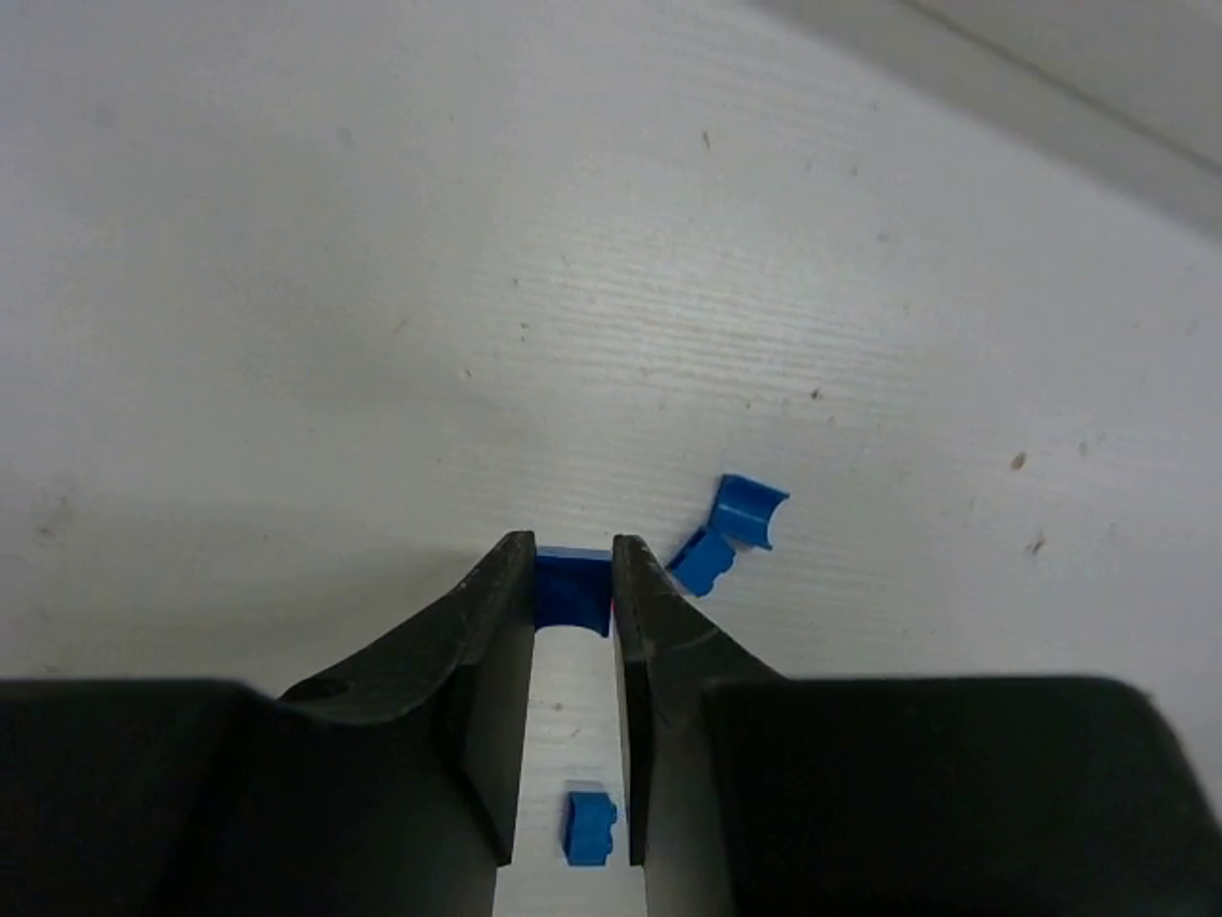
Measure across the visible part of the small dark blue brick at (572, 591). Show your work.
True span ≈ 1.5 cm
Edge pixels: (570, 625), (575, 551)
Span in the image = √((575 − 570)² + (625 − 551)²) = 74 px
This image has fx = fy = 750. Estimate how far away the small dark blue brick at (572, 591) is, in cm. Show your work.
Depth = focal length × true span / span in the image = 750 × 1.5 / 74 = 15.2 cm
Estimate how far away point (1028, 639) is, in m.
0.226
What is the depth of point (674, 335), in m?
0.193
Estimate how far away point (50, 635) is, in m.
0.160
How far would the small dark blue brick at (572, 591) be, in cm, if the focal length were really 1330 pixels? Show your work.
Depth = focal length × true span / span in the image = 1330 × 1.5 / 74 = 27.0 cm
